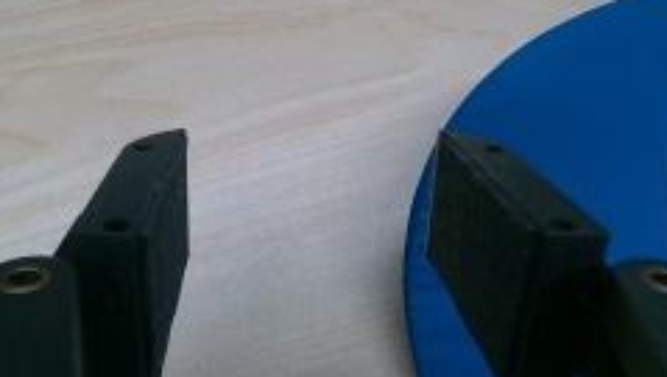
How far away from the viewer does the blue brim at pixel x=576, y=166 sit?
around 15.0 centimetres
For this image, determine the depth of pixel x=414, y=367.
around 14.5 centimetres
Is pixel x=62, y=68 or pixel x=358, y=358 the nearer one?
pixel x=358, y=358
Which is further into the scene, pixel x=517, y=300 or pixel x=113, y=143?
pixel x=113, y=143
For pixel x=601, y=252 and pixel x=450, y=375, which is farther from the camera?
pixel x=450, y=375
How far do you reckon pixel x=450, y=375 is from the blue brim at pixel x=576, y=166?
around 5.8 centimetres
